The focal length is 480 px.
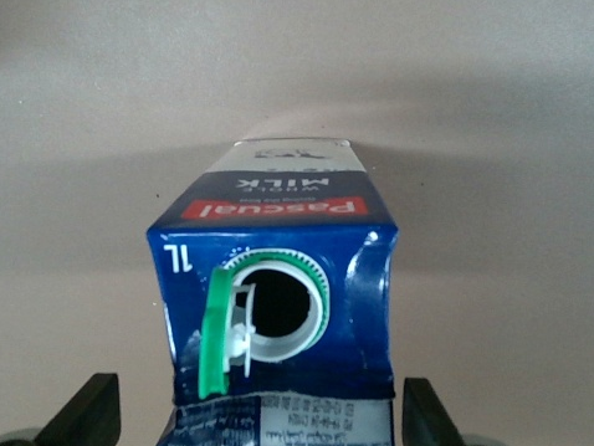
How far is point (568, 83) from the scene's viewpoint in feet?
0.989

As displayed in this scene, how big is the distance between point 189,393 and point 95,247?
0.759ft

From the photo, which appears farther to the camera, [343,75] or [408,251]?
[408,251]

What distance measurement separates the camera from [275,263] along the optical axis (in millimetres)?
129

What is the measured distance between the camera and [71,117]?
31.2 cm

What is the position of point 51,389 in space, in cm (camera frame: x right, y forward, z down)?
(-19.4, 37.6, 13.2)

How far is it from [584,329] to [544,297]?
0.139 feet

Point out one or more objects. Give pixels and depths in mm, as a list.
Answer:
- carton [275,241]: 134 mm

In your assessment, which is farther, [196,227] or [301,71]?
[301,71]

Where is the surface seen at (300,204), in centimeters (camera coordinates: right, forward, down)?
(0.1, 15.6, -0.6)

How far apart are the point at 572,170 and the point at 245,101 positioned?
0.220m

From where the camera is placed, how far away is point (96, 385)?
5.47 inches

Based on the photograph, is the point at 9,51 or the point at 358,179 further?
the point at 9,51

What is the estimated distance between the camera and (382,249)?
135 mm

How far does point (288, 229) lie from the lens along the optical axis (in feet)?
0.440

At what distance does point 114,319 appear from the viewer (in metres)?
0.357

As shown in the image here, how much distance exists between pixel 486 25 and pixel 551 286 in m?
0.185

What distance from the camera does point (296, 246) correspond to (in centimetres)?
13.4
